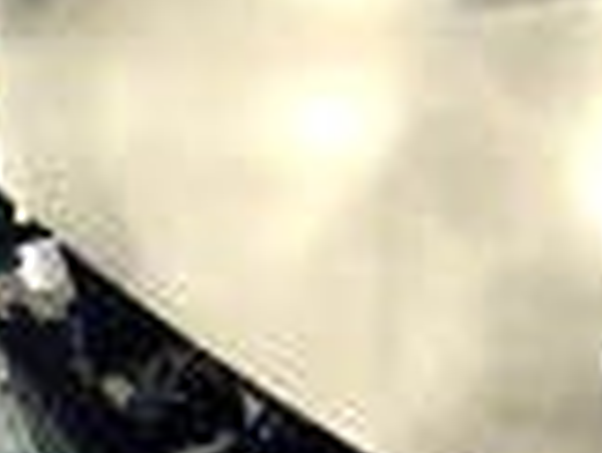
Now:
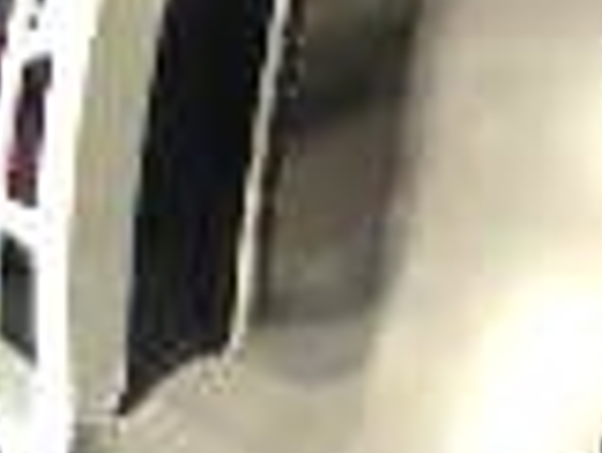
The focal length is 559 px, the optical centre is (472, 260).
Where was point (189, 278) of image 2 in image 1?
out of view
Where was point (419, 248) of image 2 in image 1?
out of view
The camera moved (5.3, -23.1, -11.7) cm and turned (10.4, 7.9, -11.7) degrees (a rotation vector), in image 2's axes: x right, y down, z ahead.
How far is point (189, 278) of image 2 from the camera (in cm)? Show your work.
In image 1: out of view, so can't triangulate
Depth by eye ≈ 20.6 cm
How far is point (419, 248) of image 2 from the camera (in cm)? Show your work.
In image 1: out of view, so can't triangulate
Depth by eye ≈ 23.1 cm
